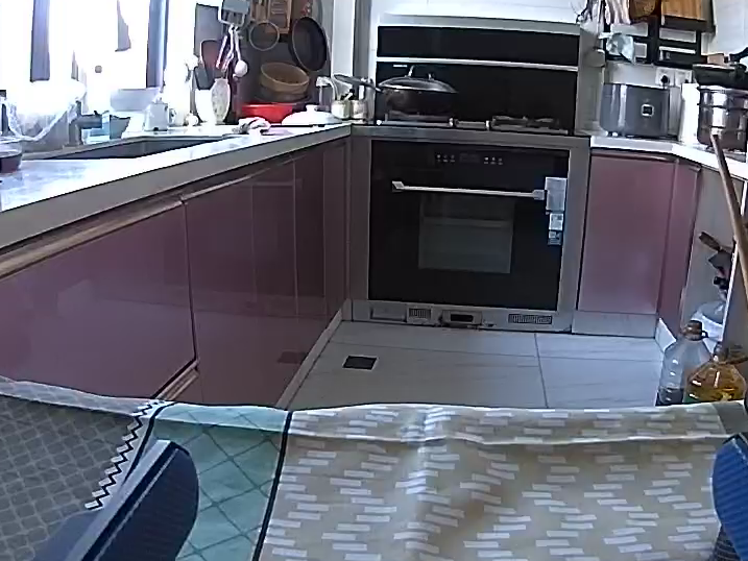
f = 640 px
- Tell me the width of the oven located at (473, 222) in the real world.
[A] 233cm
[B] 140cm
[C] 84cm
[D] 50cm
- [C] 84cm
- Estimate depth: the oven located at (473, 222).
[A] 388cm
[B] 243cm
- [B] 243cm
